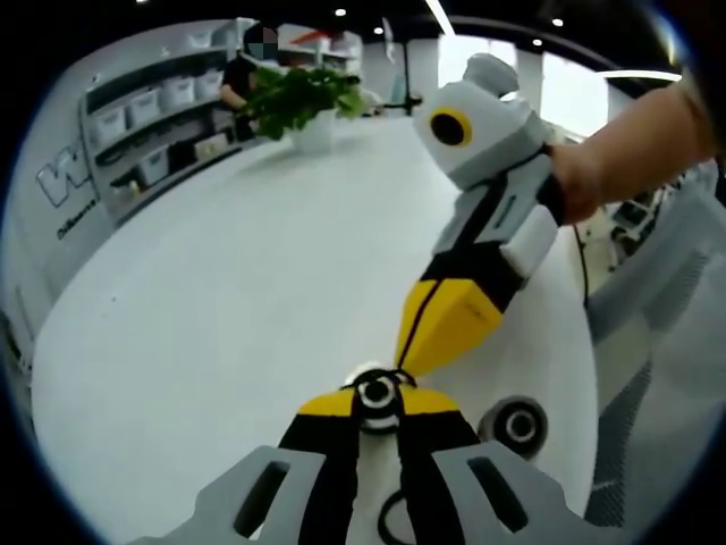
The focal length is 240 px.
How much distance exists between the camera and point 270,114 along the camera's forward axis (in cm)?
51.0

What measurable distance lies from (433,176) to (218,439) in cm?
47.4

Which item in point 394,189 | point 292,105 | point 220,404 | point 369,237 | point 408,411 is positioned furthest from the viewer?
point 292,105

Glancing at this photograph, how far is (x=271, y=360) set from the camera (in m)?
0.158

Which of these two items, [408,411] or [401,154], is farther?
[401,154]

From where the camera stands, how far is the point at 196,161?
1.507m

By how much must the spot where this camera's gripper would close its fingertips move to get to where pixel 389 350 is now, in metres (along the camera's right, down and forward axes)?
(0.009, -0.009, 0.046)

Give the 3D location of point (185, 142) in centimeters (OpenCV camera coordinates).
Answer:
(-159.1, -116.2, 135.4)

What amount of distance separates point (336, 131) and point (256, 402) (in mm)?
1149

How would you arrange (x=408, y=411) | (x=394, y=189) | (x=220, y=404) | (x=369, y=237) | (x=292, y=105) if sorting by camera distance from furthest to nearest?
(x=292, y=105) > (x=394, y=189) > (x=369, y=237) > (x=220, y=404) > (x=408, y=411)

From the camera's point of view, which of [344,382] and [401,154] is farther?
[401,154]

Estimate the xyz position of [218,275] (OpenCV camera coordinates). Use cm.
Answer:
(-17.5, -0.3, 23.7)

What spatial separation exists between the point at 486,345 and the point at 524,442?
80 mm

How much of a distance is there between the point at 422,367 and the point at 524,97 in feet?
18.266

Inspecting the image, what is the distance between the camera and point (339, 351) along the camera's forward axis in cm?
16.4

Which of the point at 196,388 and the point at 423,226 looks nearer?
the point at 196,388

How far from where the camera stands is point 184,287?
8.88 inches

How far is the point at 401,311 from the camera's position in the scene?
187 millimetres

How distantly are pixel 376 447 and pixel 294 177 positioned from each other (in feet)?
1.628

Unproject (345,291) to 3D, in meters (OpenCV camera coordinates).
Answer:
(-0.022, 0.011, 0.207)

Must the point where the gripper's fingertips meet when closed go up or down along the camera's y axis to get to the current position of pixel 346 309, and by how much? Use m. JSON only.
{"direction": "up", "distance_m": 0.034}

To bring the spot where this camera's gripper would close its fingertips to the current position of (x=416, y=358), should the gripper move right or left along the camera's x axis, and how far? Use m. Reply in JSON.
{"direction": "right", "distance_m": 0.018}

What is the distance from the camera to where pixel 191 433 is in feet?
0.357

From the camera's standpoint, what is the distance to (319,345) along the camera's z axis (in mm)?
167

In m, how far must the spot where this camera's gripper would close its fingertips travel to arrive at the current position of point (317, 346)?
0.068

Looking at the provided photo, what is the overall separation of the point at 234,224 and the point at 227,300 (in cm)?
17.7

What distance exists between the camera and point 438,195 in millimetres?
340
